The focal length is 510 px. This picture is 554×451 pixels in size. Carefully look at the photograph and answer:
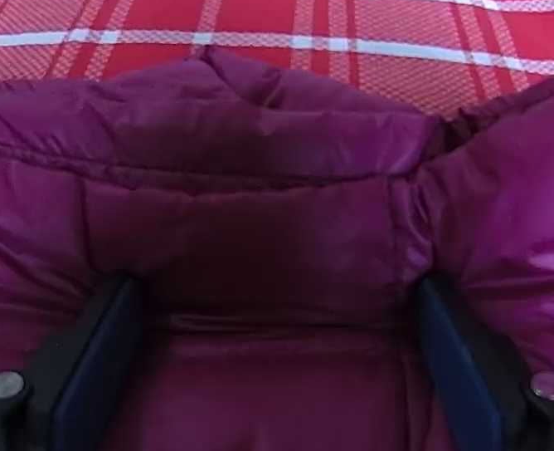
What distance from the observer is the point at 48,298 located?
117mm

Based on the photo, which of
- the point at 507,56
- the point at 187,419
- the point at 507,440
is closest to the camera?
the point at 507,440

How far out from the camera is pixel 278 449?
0.327 ft

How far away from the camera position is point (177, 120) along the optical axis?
11.9cm

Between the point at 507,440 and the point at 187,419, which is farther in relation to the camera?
the point at 187,419

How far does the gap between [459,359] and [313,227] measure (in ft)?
0.14

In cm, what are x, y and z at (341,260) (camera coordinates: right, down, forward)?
(1.4, 0.8, 11.2)

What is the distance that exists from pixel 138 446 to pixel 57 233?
0.173 ft

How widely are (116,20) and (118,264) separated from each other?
0.398 feet

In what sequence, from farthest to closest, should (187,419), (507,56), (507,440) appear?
(507,56) → (187,419) → (507,440)

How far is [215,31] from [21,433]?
0.521 ft

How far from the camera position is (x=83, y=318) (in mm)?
93

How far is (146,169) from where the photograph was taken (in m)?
0.12

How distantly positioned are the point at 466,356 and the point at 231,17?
15.8 centimetres

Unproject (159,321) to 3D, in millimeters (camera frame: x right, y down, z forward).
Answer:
(-27, 23, 117)

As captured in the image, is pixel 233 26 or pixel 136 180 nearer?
pixel 136 180

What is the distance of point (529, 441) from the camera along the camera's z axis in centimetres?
6.8

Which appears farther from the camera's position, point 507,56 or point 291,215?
point 507,56

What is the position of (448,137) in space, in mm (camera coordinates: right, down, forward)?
(43, -21, 122)

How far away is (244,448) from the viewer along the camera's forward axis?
0.10m

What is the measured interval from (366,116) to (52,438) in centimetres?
9.7

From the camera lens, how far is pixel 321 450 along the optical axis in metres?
0.10

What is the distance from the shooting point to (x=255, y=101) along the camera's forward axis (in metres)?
0.13
